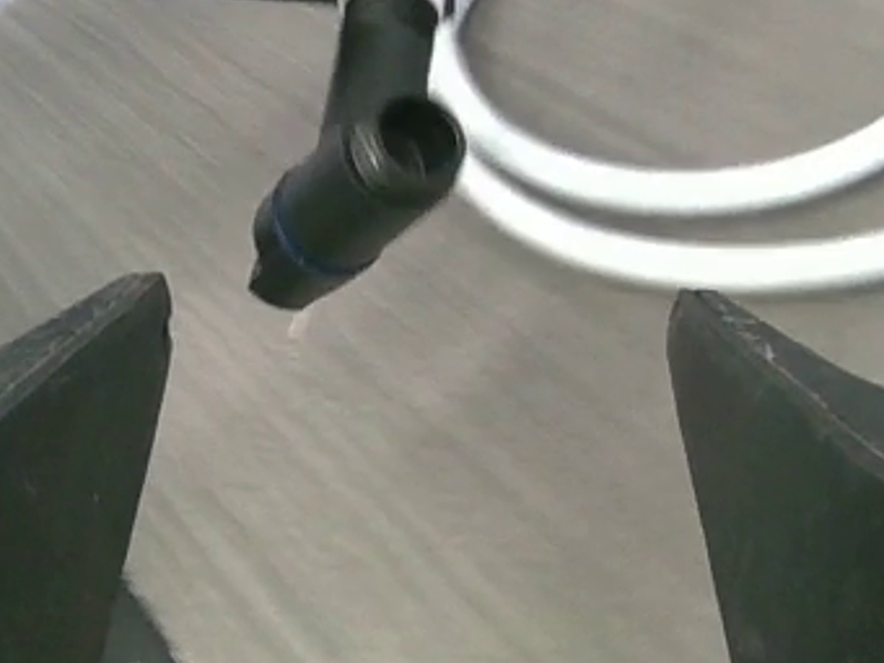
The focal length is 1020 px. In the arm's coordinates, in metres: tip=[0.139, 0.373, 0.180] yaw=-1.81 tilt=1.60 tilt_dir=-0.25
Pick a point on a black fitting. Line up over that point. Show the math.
Black fitting: at (384, 164)
Spot straight below the gripper: (591, 659)
Gap right in the picture ~ -0.006 m
Gap up in the picture ~ 0.034 m
Picture right, in the arm's axes = (cos(yaw), sin(yaw)) = (cos(-1.81), sin(-1.81)) = (-0.237, -0.972)
Picture up, in the arm's axes = (-sin(yaw), cos(yaw)) = (0.972, -0.237)
Move = gap right * picture right + gap up * picture up = -0.006 * (-0.237, -0.972) + 0.034 * (0.972, -0.237) = (0.034, -0.002) m
Goal = tip + move = (0.139, 0.373) + (0.034, -0.002) = (0.173, 0.371) m
Length of the move = sqrt(0.034**2 + (-0.002)**2) = 0.034 m
Lined up already (within 0.02 m)? 0.034 >= 0.02, so no
